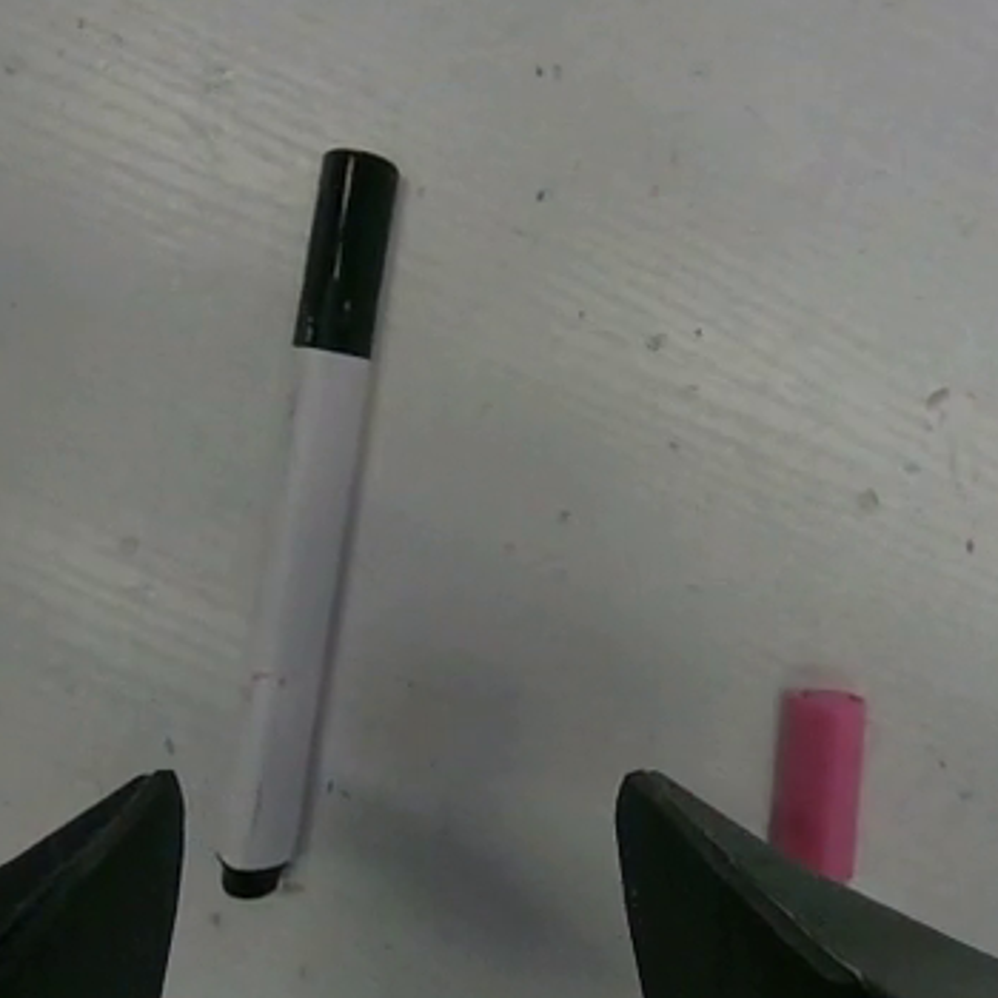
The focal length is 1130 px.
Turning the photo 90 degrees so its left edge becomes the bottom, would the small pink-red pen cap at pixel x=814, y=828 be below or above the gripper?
above
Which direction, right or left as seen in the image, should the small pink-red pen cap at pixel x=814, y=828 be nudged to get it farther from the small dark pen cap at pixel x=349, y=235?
right
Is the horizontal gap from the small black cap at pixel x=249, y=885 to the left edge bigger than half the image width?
no
